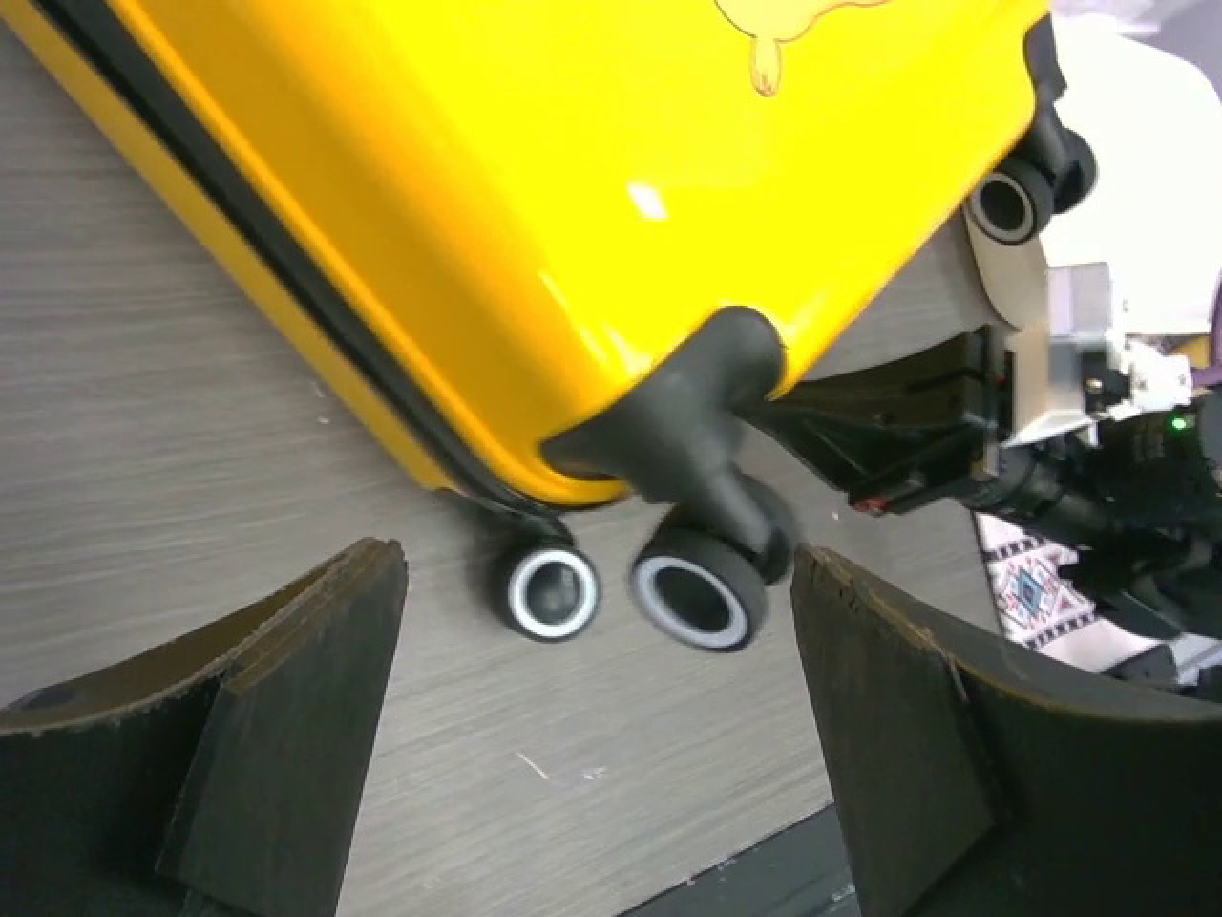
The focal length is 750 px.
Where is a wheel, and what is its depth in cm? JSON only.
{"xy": [701, 593], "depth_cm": 27.5}
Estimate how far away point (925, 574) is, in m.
0.59
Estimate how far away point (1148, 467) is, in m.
0.34
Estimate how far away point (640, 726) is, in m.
0.46
